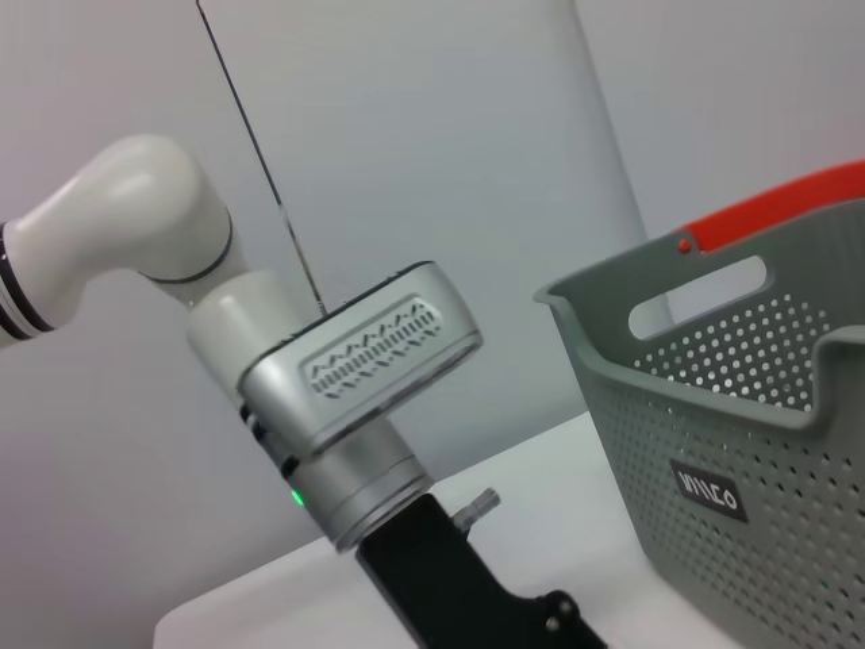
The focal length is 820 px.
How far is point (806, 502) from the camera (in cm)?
31.7
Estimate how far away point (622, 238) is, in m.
0.885
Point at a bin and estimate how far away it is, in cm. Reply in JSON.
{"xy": [757, 406], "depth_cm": 32.1}
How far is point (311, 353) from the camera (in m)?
0.373
